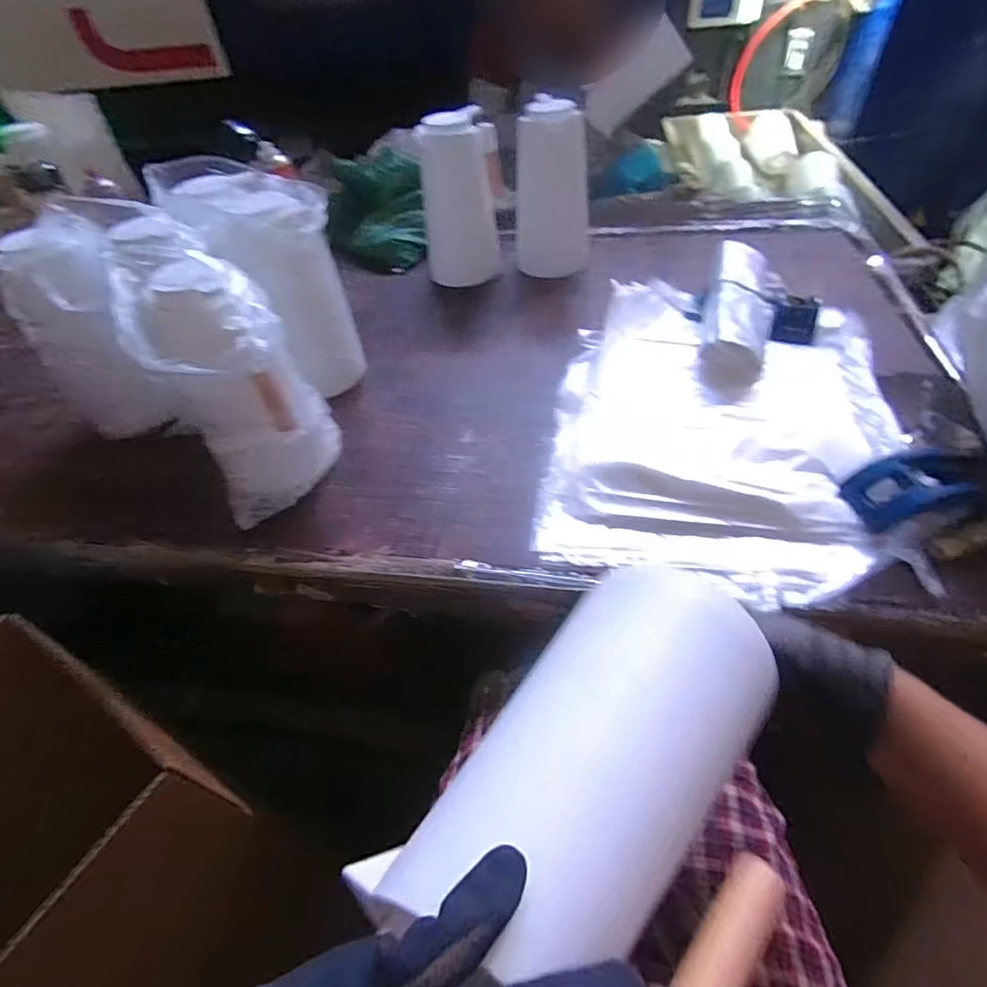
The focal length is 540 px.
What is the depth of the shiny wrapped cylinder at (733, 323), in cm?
75.3
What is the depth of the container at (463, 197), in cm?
91.6
